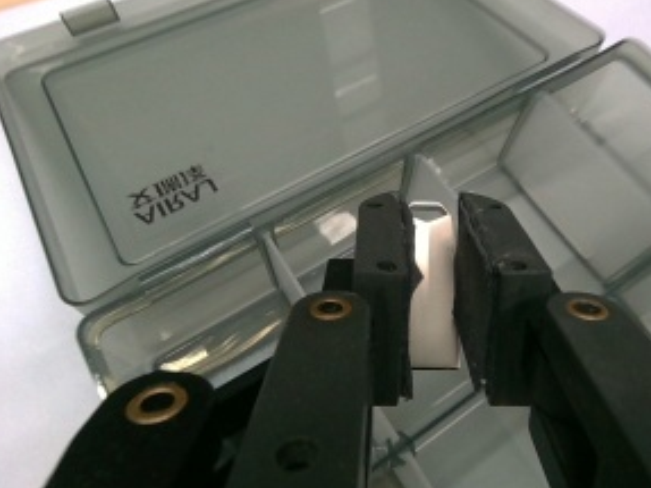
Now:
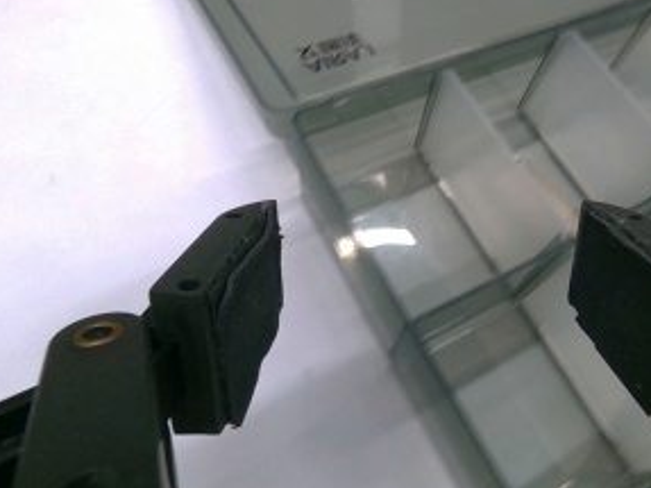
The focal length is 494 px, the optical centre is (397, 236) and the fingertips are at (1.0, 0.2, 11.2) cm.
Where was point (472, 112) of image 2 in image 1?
[285, 270]
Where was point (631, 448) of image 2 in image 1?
out of view
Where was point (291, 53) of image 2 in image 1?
[124, 199]
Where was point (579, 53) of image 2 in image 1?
[431, 177]
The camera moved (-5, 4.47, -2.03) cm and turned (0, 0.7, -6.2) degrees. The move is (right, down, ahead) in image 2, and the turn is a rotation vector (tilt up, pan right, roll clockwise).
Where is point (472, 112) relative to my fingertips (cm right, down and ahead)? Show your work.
In image 1: (285, 270)
Lens distortion: small
Without the rotation = (285, 270) rotated by (0, -0.7, 6.2) degrees = (276, 257)
Parallax in x = 276 − 472 = -196 px
Pixels from centre = 276 − 397 = -121 px
Depth = (focal length × move right − pixels from centre × move ahead) ÷ parallax = (494 × (-5) − (-121) × (-2.03)) ÷ (-196) = (-2470 − 245.63) ÷ (-196) = -2715.63 ÷ (-196) = 13.9 cm
Right of the camera = (x − centre x) × depth ÷ focal length = (472 − 397) × 13.9 ÷ 494 = 2.1 cm
Down from the camera = (y − centre y) × depth ÷ focal length = (112 − 236) × 13.9 ÷ 494 = -3.5 cm
Offset = (right, down, depth) − fingertips = (2.1, -3.5, 13.9) − (1.0, 0.2, 11.2) = (1.1, -3.7, 2.7) cm
Would closing now pinch that exact spot? no
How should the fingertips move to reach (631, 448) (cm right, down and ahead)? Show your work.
In image 1: out of view, so can't triangulate
Depth ≈ 14.4 cm
Right of the camera = (x − centre x) × depth ÷ focal length = (631 − 397) × 14.4 ÷ 494 = 6.8 cm
Down from the camera = (y − centre y) × depth ÷ focal length = (448 − 236) × 14.4 ÷ 494 = 6.2 cm
Offset = (right, down, depth) − fingertips = (6.8, 6.2, 14.4) − (1.0, 0.2, 11.2) = (5.8, 6.0, 3.2) cm
Would closing now pinch that exact spot? no
